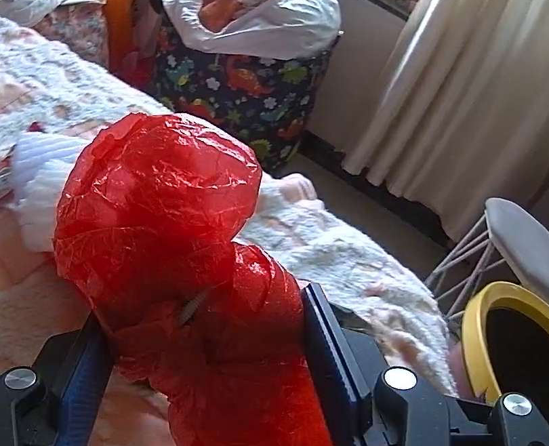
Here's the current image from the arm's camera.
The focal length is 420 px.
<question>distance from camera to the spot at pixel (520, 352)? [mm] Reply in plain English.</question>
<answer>Around 422 mm.</answer>
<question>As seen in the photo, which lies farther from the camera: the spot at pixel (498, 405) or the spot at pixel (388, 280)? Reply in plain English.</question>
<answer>That's the spot at pixel (388, 280).</answer>
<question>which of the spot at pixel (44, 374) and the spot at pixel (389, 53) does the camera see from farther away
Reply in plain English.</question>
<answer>That would be the spot at pixel (389, 53).</answer>
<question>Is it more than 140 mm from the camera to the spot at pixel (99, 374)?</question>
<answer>nope</answer>
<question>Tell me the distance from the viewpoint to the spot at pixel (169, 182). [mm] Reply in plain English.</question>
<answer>Its depth is about 96 mm.</answer>
